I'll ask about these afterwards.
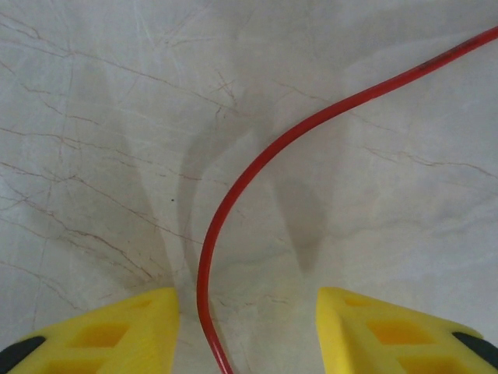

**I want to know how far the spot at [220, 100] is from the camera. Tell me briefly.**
Estimated at 85 millimetres.

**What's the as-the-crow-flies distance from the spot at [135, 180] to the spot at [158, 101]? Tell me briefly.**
Estimated: 23 millimetres.

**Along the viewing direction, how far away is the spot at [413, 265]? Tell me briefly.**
Approximately 98 millimetres.

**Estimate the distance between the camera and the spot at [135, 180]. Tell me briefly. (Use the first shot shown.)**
Roughly 86 millimetres from the viewpoint.

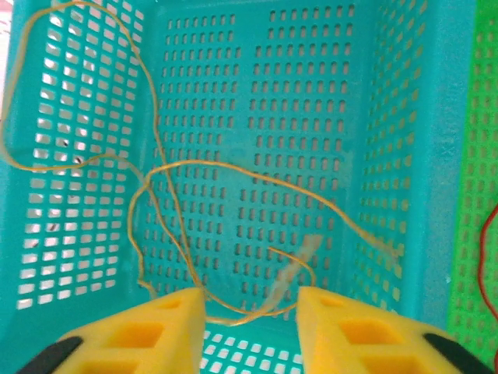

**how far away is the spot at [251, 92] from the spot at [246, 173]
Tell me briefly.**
Just about 68 millimetres.

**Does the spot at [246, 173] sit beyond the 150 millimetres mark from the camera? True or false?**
true

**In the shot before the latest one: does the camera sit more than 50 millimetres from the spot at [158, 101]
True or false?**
true

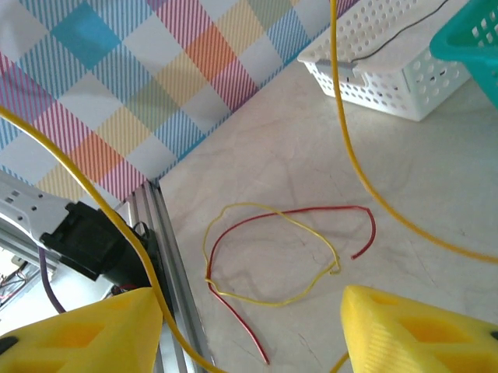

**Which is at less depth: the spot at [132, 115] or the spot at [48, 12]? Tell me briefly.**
The spot at [48, 12] is in front.

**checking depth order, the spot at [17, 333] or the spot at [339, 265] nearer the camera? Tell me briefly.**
The closer one is the spot at [17, 333].

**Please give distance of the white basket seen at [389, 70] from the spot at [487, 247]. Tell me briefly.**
I'd say 188 millimetres.

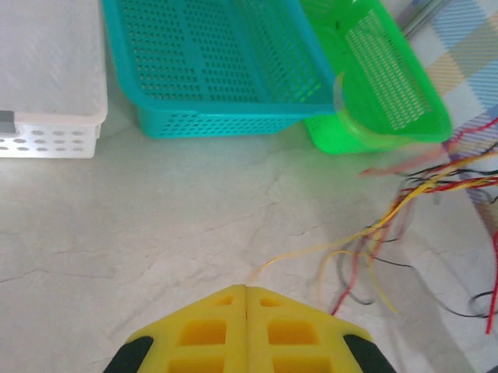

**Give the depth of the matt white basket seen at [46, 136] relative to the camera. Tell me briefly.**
It's 260 millimetres away.

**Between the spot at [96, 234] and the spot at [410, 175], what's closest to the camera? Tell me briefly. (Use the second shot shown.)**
That's the spot at [410, 175].

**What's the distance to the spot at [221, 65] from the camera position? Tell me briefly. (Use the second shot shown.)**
263 millimetres from the camera.

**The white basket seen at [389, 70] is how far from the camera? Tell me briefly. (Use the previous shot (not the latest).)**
The white basket seen at [389, 70] sits about 311 millimetres away.

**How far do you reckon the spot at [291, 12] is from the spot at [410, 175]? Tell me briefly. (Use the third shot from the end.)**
The distance is about 180 millimetres.

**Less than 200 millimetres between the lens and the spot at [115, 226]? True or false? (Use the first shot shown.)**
true

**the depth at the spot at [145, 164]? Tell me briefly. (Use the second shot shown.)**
I'd estimate 280 millimetres.

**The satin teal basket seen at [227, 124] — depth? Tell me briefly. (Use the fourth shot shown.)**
About 354 millimetres.

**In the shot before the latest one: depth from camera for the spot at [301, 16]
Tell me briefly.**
The camera is 716 millimetres from the spot at [301, 16].

